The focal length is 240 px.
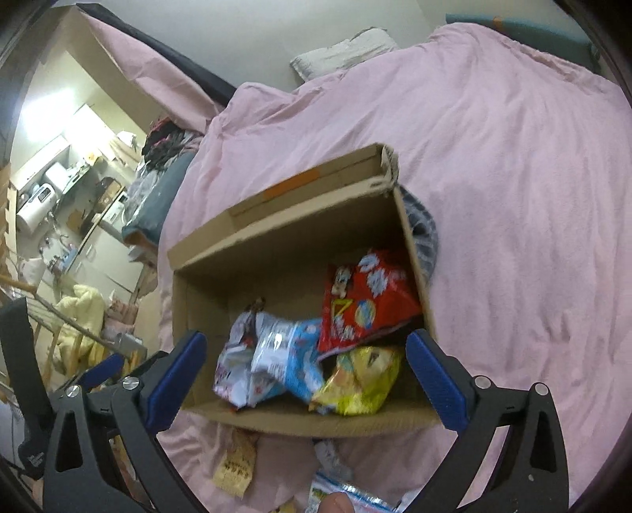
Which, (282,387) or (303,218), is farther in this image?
(282,387)

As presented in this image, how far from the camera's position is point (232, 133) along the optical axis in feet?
2.56

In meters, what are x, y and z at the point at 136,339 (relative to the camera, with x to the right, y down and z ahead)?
(-1.351, 0.616, 1.520)

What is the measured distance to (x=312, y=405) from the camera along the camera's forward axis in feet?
0.60

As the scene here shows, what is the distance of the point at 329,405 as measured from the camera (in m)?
0.18

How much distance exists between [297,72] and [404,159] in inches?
49.07

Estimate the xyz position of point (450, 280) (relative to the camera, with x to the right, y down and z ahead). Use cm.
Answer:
(16.3, 2.1, 24.0)

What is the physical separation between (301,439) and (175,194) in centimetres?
67.4

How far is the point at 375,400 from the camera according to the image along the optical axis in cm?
17.5

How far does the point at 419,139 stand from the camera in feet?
1.26

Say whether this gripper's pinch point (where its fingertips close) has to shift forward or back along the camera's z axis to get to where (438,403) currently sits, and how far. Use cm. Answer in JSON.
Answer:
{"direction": "back", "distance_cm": 5.8}

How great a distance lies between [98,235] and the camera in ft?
6.23

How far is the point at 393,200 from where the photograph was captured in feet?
0.61

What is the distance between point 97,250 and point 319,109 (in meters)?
2.54

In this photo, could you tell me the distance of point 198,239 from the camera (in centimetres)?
34.7

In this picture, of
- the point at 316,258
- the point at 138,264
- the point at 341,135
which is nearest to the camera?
the point at 316,258

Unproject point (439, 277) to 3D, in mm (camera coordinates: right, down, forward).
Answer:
(154, 17, 252)

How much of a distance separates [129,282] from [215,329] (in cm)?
254.7

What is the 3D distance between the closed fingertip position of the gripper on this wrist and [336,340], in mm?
102

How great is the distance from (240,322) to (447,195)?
32.6 centimetres

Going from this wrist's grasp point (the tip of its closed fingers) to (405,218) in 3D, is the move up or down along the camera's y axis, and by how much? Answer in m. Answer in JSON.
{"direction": "up", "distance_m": 0.069}

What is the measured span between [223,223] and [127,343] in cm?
154.0

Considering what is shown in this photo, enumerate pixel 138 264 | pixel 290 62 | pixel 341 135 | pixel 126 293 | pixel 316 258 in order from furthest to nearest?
pixel 138 264 > pixel 126 293 > pixel 290 62 > pixel 341 135 > pixel 316 258

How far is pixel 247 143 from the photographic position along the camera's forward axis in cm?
75.3

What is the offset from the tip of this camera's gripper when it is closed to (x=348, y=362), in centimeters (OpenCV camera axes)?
(3.7, 5.3, 7.4)

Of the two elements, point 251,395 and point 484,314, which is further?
point 251,395

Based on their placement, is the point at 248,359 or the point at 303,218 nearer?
the point at 303,218
